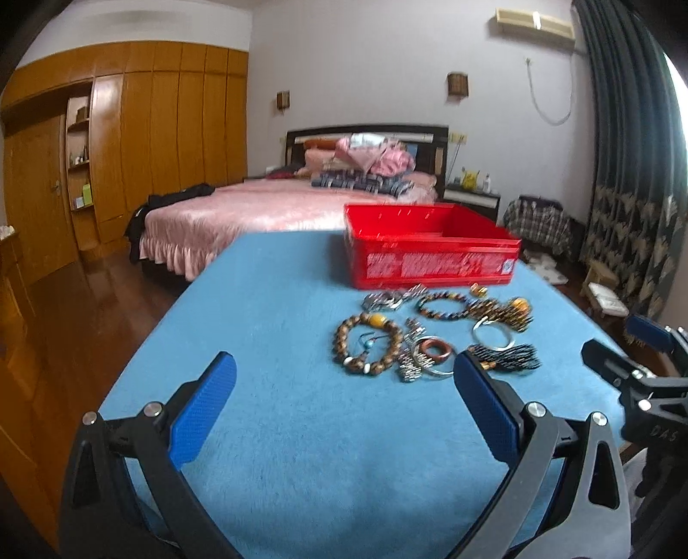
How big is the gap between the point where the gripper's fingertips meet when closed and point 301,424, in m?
0.076

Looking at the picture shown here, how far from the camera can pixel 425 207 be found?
0.509m

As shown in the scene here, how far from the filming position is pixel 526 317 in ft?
0.813

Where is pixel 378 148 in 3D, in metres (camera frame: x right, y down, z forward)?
(0.185, -0.776, 1.387)

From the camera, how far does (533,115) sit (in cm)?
156.6

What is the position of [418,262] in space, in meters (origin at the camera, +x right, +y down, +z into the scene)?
(0.089, -0.025, 0.316)

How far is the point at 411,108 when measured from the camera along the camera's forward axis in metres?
2.142

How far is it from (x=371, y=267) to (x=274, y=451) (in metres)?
0.230

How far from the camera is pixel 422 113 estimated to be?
2.113m

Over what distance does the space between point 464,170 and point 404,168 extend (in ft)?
2.432

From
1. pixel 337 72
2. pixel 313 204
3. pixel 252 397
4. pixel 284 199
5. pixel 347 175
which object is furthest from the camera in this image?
pixel 337 72

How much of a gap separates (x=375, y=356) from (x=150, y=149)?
10.933 feet

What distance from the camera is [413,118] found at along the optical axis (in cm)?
218.0

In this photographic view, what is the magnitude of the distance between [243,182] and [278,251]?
3238 millimetres

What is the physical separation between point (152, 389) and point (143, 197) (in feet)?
10.363

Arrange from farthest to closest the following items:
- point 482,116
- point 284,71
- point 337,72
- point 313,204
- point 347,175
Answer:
point 284,71 > point 337,72 > point 482,116 > point 347,175 > point 313,204

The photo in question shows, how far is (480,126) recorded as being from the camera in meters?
1.895

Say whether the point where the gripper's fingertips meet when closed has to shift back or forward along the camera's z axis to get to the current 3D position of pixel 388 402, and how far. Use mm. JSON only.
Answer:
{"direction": "forward", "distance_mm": 49}

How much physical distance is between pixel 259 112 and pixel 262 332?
3.838 meters

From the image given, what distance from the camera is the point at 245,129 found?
3.217 meters

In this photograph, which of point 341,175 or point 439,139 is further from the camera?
point 439,139

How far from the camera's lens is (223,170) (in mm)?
3145

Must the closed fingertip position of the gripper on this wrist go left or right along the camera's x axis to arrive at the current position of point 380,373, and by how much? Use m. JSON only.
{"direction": "right", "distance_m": 0.028}

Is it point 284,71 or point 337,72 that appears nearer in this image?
point 337,72

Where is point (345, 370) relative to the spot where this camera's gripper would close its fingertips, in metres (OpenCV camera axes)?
(0.000, 0.037, 0.079)

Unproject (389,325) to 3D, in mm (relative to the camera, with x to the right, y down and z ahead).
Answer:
(42, 42, 255)
